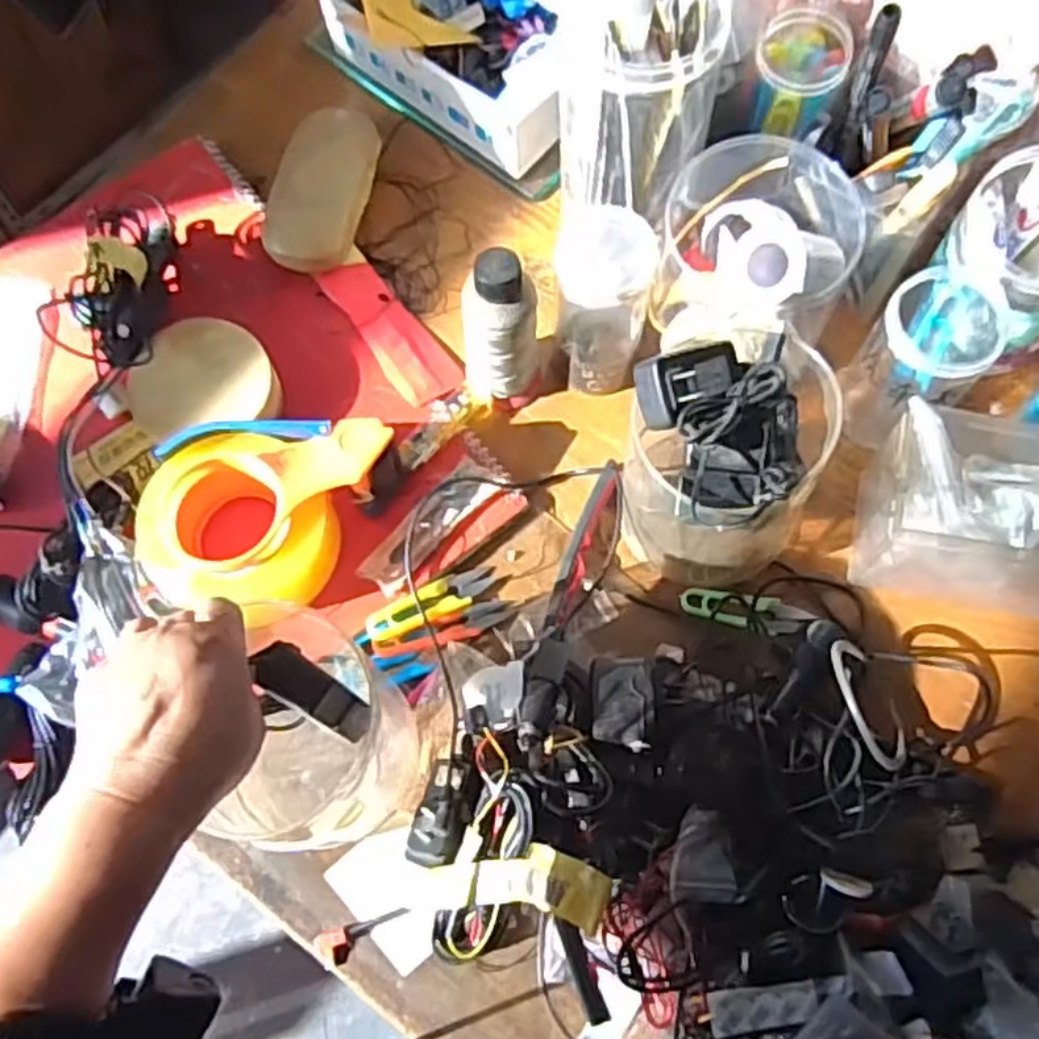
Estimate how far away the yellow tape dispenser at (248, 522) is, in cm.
58.3
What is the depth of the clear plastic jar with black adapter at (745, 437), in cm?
56.4
